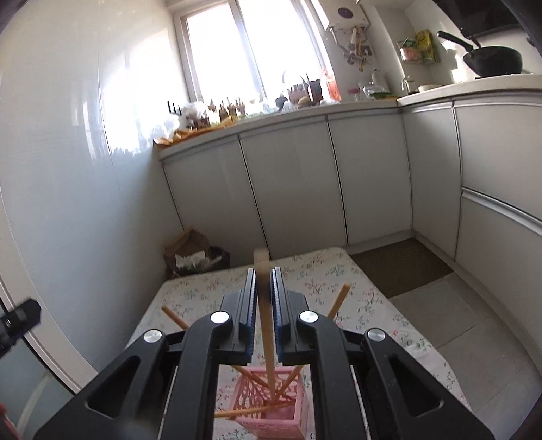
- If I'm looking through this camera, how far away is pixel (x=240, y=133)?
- Approx. 903 mm.
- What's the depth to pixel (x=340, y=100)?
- Approx. 1304 mm.
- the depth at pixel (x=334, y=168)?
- Approx. 946 mm.
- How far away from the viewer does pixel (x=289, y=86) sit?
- Approx. 1375 mm.
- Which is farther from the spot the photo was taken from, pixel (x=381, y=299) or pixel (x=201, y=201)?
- Pixel (x=201, y=201).
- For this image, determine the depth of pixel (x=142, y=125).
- Approx. 804 mm.
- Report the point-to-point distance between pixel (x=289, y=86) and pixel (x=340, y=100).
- Approx. 384 mm.
